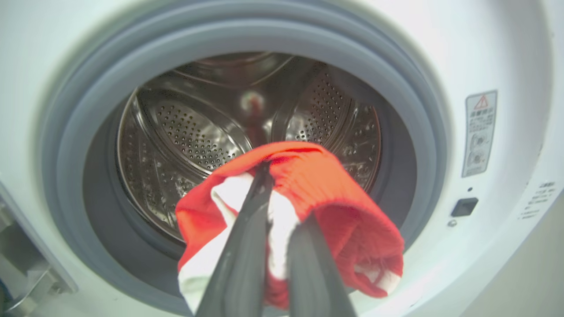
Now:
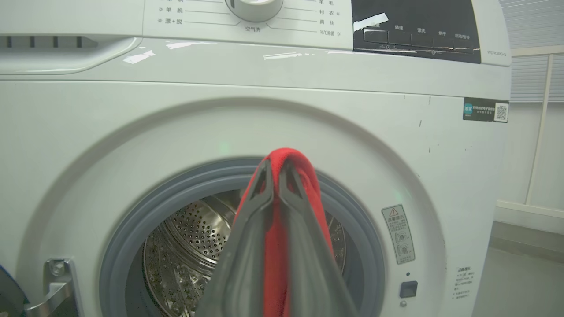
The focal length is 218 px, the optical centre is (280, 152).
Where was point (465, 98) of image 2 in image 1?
out of view
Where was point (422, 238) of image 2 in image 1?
[507, 143]
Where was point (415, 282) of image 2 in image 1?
[475, 200]
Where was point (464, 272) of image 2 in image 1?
[544, 189]
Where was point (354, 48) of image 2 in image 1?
out of view
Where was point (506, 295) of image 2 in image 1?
hidden
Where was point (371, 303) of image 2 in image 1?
[416, 222]
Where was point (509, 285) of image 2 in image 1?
hidden
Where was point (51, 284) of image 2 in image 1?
out of view
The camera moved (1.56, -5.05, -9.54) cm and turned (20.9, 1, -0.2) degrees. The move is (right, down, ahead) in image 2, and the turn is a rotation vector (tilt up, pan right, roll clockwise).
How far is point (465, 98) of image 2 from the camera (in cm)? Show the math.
Same point in image 1: out of view, so can't triangulate
Depth by eye ≈ 23.7 cm
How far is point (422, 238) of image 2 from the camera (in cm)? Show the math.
Same point in image 1: (507, 143)
Lens distortion: too large to triangulate
Depth by eye ≈ 27.2 cm
